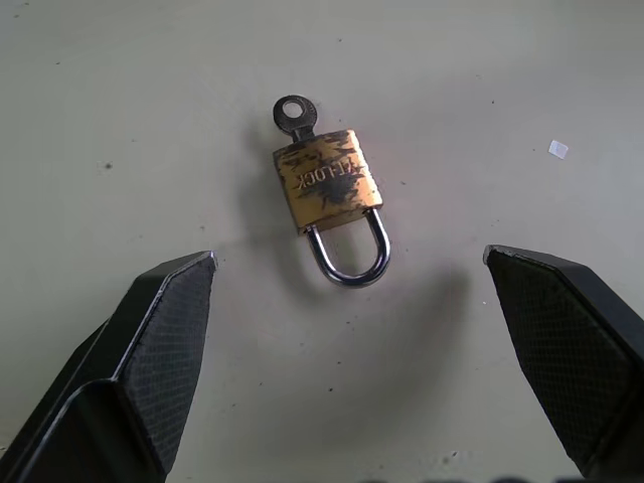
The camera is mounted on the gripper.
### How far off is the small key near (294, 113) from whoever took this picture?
around 11.6 centimetres

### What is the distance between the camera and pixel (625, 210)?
around 12.0 centimetres

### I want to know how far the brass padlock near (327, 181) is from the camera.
around 10.2 centimetres

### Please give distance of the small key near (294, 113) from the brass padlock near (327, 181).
around 2.8 centimetres

